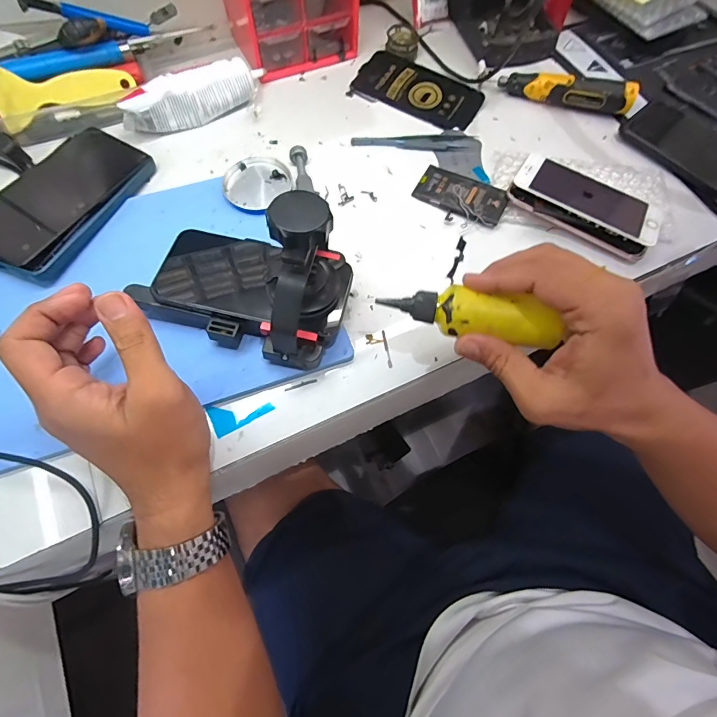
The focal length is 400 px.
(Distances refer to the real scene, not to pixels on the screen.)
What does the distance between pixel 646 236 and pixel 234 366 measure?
0.375 metres

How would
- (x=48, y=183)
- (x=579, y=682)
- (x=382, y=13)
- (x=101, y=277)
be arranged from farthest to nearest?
1. (x=48, y=183)
2. (x=382, y=13)
3. (x=101, y=277)
4. (x=579, y=682)

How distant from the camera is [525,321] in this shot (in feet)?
0.833

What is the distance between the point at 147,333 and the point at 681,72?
2.120 ft

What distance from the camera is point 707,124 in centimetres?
43.6

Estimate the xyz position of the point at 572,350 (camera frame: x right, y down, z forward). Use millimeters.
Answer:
(125, -5, 231)

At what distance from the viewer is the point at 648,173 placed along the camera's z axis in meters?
0.402

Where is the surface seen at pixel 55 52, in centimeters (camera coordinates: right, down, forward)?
(-29.5, -29.8, 38.5)

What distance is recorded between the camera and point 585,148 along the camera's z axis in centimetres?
42.5

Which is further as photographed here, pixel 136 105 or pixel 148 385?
pixel 136 105

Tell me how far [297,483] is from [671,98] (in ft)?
2.082

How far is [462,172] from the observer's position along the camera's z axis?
407 mm

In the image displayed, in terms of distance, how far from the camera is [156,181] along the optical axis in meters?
0.389

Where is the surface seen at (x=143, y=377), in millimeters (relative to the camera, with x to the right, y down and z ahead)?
(-120, 10, 219)

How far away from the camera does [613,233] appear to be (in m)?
0.352

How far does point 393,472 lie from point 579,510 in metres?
0.618

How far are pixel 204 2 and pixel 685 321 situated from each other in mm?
1049

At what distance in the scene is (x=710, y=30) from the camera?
0.525m

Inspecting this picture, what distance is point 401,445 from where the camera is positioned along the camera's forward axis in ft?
3.484

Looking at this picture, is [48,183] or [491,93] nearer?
[491,93]

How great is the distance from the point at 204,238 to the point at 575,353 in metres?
0.287

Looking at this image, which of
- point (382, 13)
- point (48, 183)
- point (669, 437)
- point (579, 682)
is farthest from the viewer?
point (48, 183)

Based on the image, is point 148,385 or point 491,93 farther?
point 491,93
